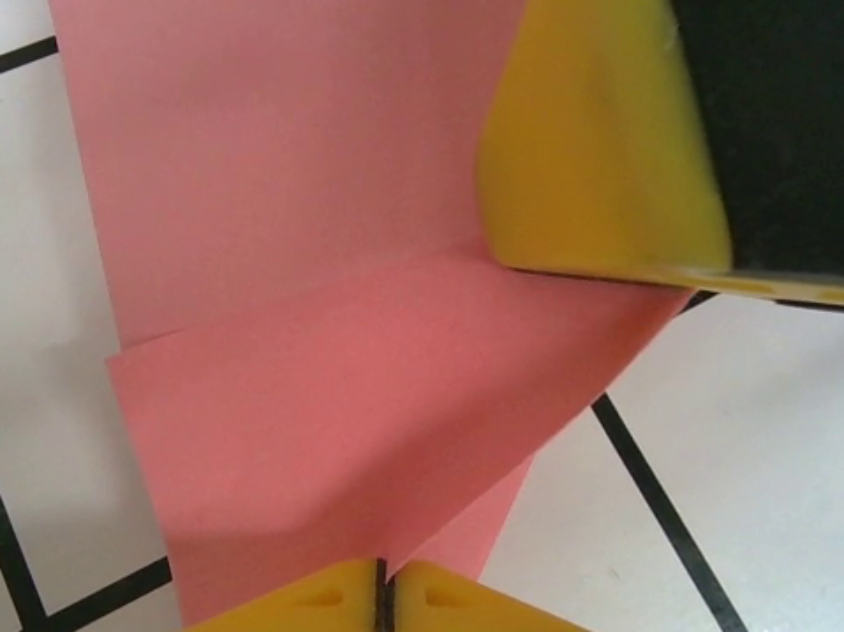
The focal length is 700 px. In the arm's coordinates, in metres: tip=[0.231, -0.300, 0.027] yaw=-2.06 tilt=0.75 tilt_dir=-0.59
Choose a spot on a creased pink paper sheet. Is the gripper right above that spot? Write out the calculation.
Creased pink paper sheet: at (282, 73)
Where the gripper would land: (372, 585)
Offset right in the picture ≈ -0.018 m
Offset up in the picture ≈ 0.093 m
Picture right, in the arm's axes = (cos(yaw), sin(yaw)) = (cos(-2.06), sin(-2.06)) = (-0.470, -0.883)
Picture up, in the arm's axes = (-sin(yaw), cos(yaw)) = (0.883, -0.470)
Move = offset right × picture right + offset up × picture up = -0.018 × (-0.470, -0.883) + 0.093 × (0.883, -0.470) = (0.091, -0.028) m
Goal = tip + move = (0.231, -0.300) + (0.091, -0.028) = (0.322, -0.328) m
Distance to move = √(0.091² + (-0.028)²) = 0.095 m
Lined up (within 0.02 m)? 0.095 ≥ 0.02, so no
